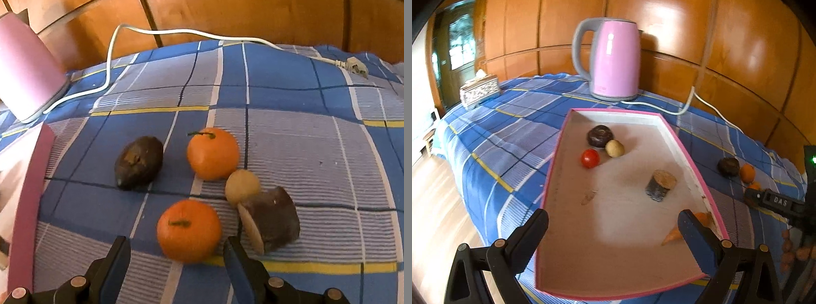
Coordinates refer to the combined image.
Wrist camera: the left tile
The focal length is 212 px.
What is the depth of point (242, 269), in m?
0.08
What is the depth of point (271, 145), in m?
0.17
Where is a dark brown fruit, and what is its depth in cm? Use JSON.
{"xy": [139, 167], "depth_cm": 16.0}
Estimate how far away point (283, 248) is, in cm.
12.1
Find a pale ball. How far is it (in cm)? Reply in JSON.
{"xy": [242, 186], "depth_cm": 13.5}
